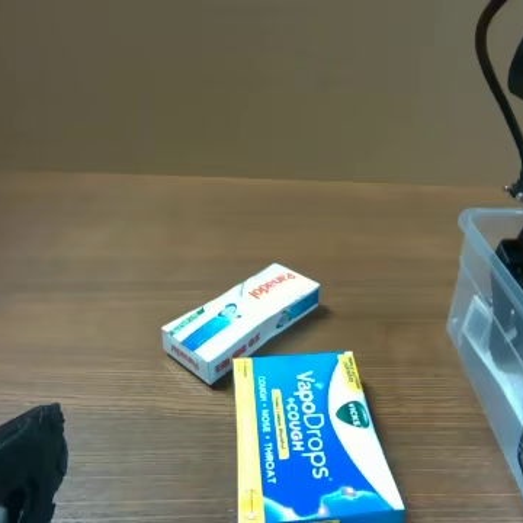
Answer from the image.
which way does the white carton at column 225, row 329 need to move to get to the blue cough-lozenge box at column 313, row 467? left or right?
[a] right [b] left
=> a
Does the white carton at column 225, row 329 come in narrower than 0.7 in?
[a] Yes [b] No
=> b
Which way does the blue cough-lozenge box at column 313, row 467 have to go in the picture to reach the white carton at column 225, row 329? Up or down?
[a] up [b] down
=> a
